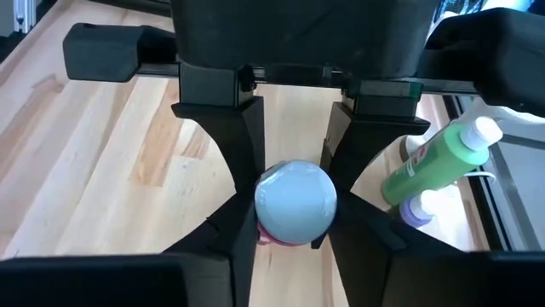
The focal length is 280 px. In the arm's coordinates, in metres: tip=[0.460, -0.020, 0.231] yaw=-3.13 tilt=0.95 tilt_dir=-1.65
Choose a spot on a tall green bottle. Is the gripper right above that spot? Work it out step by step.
Tall green bottle: at (453, 153)
Spot straight below the gripper: (297, 198)
Gap right in the picture ~ 0.189 m
Gap up in the picture ~ 0.109 m
Picture right, in the arm's axes = (cos(yaw), sin(yaw)) = (cos(-3.13), sin(-3.13)) = (-1.000, -0.012)
Picture up, in the arm's axes = (-sin(yaw), cos(yaw)) = (0.012, -1.000)
Move = gap right * picture right + gap up * picture up = 0.189 * (-1.000, -0.012) + 0.109 * (0.012, -1.000) = (-0.188, -0.111) m
Goal = tip + move = (0.460, -0.020) + (-0.188, -0.111) = (0.272, -0.131) m
Length of the move = sqrt((-0.188)**2 + (-0.111)**2) = 0.218 m
Lined up (within 0.02 m)? 0.218 >= 0.02, so no
